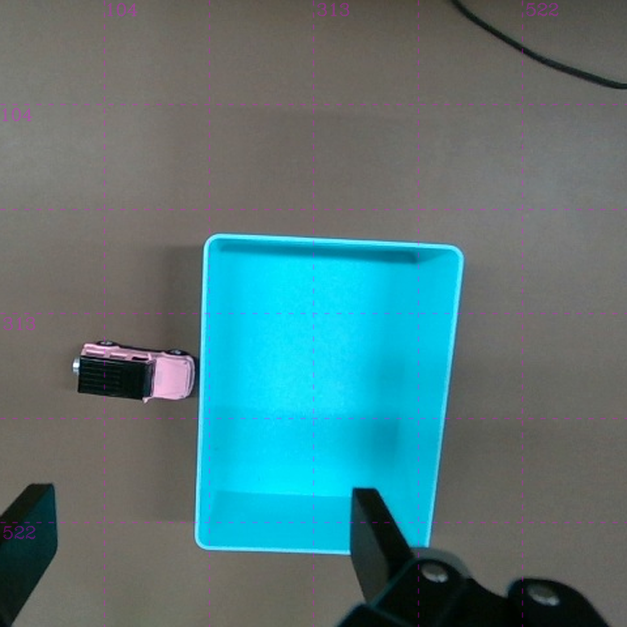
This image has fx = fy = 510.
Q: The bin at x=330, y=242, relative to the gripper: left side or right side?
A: Right
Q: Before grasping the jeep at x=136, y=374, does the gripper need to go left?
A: Yes
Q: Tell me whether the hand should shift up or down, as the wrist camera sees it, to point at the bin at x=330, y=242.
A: Up
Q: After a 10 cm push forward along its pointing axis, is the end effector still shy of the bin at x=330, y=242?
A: Yes
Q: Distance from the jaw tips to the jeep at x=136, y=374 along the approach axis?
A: 36.7 cm
